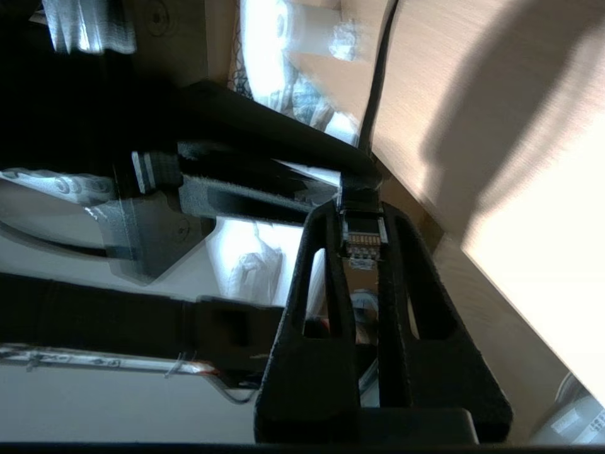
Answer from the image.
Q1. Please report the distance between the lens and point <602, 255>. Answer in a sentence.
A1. Point <602, 255> sits 298 millimetres from the camera.

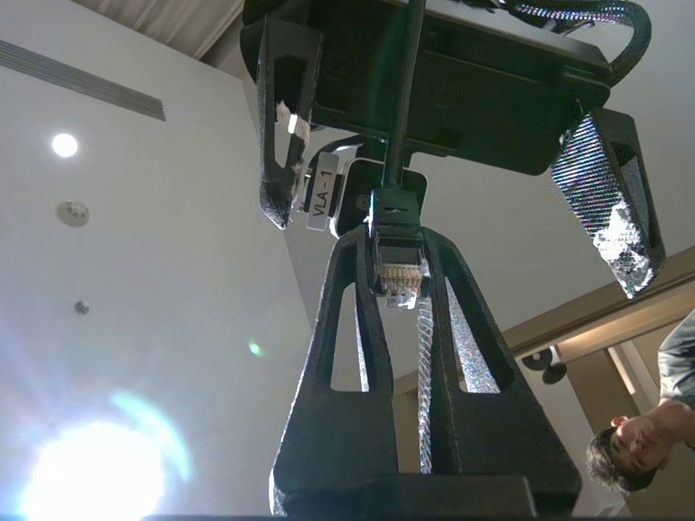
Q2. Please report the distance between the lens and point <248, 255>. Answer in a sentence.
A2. Point <248, 255> sits 2206 millimetres from the camera.

